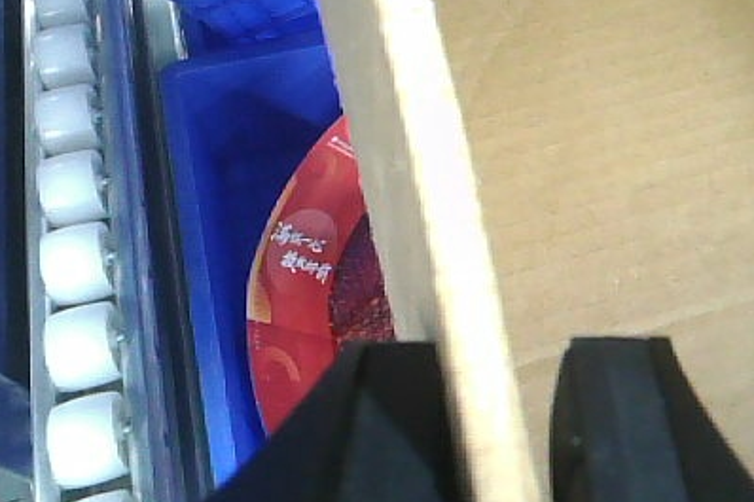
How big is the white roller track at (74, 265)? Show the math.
True size ~ 3.3 cm
Opposite edges: (69, 228), (79, 301)
Size in the image = sqrt((79 - 69)**2 + (301 - 228)**2) = 74 px
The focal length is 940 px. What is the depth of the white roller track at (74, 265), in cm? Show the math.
Depth = focal length * true size / size in the image = 940 * 3.3 / 74 = 41.9 cm
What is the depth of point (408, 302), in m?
0.127
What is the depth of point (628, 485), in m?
0.084
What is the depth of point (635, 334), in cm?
28.7
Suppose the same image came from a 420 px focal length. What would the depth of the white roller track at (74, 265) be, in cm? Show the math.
Depth = focal length * true size / size in the image = 420 * 3.3 / 74 = 18.7 cm
